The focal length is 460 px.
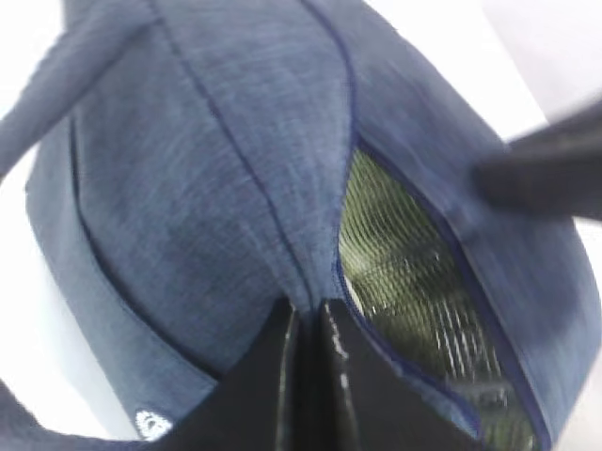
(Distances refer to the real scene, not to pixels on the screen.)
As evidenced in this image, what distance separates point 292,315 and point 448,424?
1.74 inches

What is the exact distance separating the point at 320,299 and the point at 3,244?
190 millimetres

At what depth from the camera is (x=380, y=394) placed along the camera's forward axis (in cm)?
7.5

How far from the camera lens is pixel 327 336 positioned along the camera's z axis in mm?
96

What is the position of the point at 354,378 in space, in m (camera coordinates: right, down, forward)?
(0.009, 0.029, 0.080)

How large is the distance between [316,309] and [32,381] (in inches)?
7.11

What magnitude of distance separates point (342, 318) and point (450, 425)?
3.8 cm

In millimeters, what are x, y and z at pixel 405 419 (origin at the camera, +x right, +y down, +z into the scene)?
(15, 30, 68)

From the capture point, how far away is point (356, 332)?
96 millimetres

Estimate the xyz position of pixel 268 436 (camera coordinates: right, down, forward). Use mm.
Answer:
(-4, 31, 63)

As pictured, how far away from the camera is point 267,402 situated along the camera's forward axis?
0.073 metres

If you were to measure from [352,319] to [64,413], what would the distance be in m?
0.185

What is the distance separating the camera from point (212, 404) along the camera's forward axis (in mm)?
73

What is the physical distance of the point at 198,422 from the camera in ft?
0.221

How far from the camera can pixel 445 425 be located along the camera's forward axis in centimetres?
6.7

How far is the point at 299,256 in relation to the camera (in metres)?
0.106

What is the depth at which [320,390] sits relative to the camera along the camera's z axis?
0.314ft
